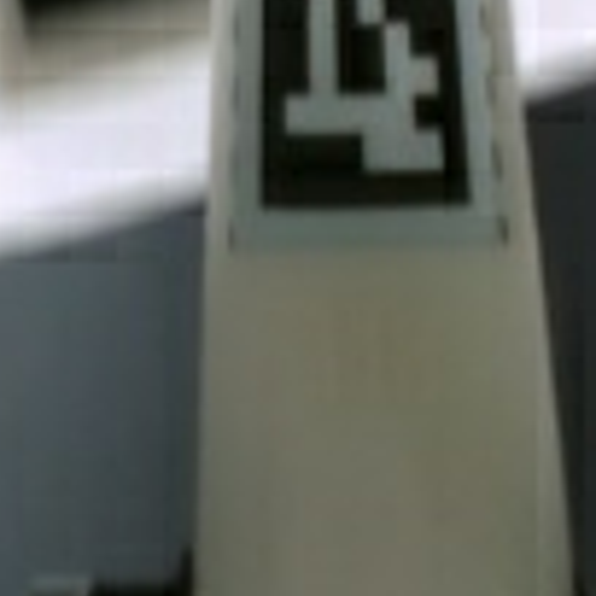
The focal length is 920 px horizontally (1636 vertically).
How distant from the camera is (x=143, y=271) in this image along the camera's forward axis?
0.902ft

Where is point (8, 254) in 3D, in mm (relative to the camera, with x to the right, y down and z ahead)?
(-85, -7, 274)

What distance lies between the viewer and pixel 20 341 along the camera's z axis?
284 mm

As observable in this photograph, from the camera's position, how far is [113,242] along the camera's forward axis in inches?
10.70

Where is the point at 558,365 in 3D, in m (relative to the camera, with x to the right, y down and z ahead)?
(0.080, 0.012, 0.285)

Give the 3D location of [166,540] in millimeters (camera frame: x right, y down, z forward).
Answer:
(-43, 45, 310)

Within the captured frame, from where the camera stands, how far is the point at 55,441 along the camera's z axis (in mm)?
297

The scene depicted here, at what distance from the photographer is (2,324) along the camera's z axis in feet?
0.926

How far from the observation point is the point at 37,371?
11.34 inches

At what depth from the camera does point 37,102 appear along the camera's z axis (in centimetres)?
22.6

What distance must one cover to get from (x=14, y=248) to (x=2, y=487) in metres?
0.053

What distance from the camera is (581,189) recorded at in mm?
264

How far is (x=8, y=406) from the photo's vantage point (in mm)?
292

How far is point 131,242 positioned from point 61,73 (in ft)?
0.160
